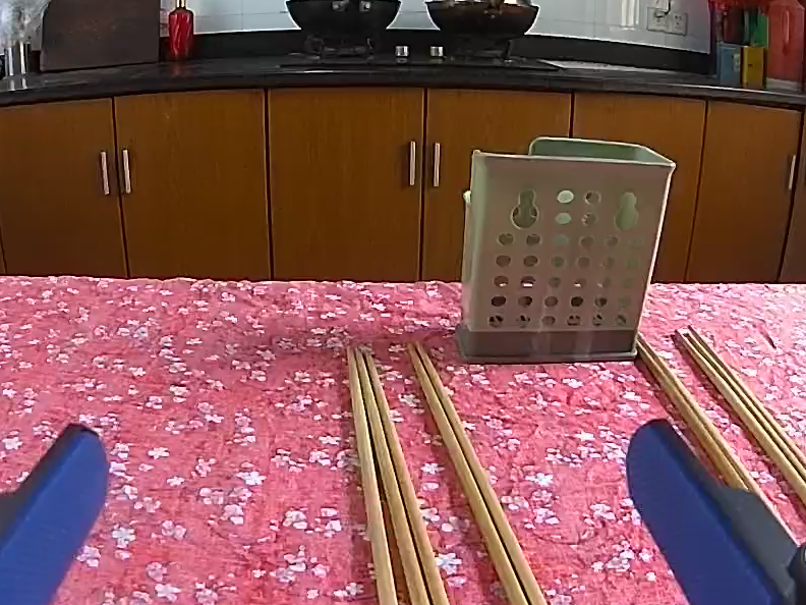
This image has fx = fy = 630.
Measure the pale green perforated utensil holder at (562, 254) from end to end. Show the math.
Real size ≈ 15.9 cm
Edge pixels: (557, 360), (574, 138)
Size in pixels = √((574 - 557)² + (360 - 138)²) = 223 px
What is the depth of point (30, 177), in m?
1.466
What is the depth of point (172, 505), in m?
0.279
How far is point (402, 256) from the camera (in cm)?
162.3
